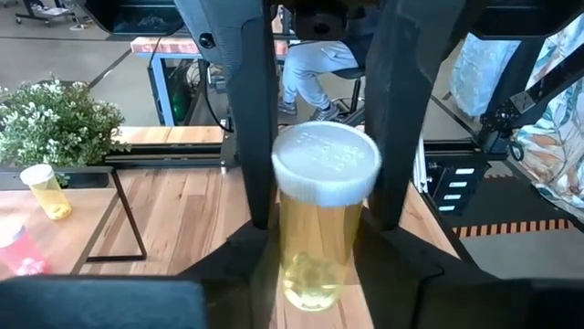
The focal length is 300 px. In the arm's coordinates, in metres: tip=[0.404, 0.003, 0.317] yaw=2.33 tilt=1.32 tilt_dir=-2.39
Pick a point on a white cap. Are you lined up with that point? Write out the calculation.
White cap: at (326, 164)
Spot straight below the gripper: (321, 218)
Offset right in the picture: about -0.003 m
Offset up in the picture: about -0.015 m (as if seen from straight overhead; perspective puts the point's pixel above the landing spot)
Picture right, in the arm's axes = (cos(yaw), sin(yaw)) = (cos(2.33), sin(2.33)) = (-0.688, 0.725)
Picture up, in the arm's axes = (-sin(yaw), cos(yaw)) = (-0.725, -0.688)
Move = offset right * picture right + offset up * picture up = -0.003 * (-0.688, 0.725) + (-0.015) * (-0.725, -0.688) = (0.013, 0.008) m
Target = tip + move = (0.404, 0.003) + (0.013, 0.008) = (0.417, 0.011) m
Distance to move = sqrt(0.013^2 + 0.008^2) = 0.015 m
Lined up (within 0.02 m)? 0.015 < 0.02, so yes
